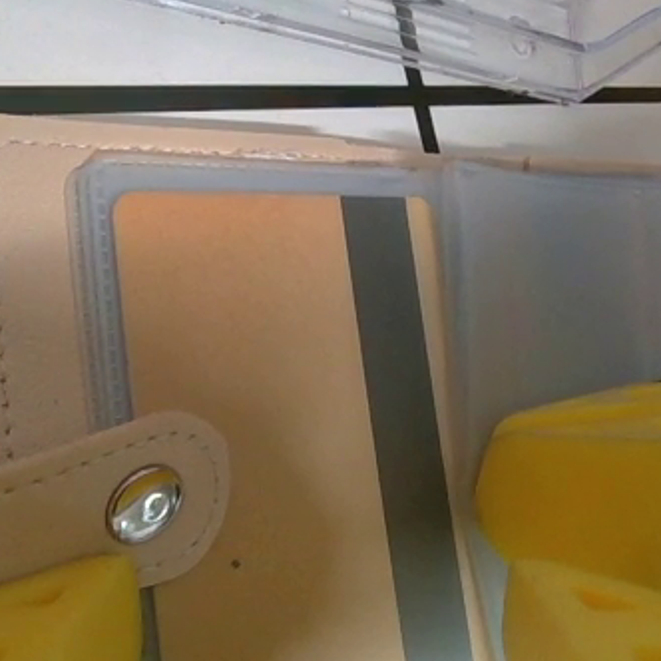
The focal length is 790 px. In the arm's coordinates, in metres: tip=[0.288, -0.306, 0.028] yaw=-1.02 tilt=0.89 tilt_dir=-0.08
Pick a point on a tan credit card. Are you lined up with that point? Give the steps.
Tan credit card: at (323, 640)
Going straight down, the gripper lands at: (258, 582)
Gap right in the picture ~ 0.010 m
Gap up in the picture ~ -0.009 m
Picture right, in the arm's axes = (cos(yaw), sin(yaw)) = (cos(-1.02), sin(-1.02)) = (0.523, -0.852)
Picture up, in the arm's axes = (-sin(yaw), cos(yaw)) = (0.852, 0.523)
Move = gap right * picture right + gap up * picture up = 0.010 * (0.523, -0.852) + (-0.009) * (0.852, 0.523) = (-0.002, -0.013) m
Target = tip + move = (0.288, -0.306) + (-0.002, -0.013) = (0.286, -0.319) m
Distance to move = sqrt((-0.002)**2 + (-0.013)**2) = 0.013 m
Lined up (within 0.02 m)? 0.013 < 0.02, so yes
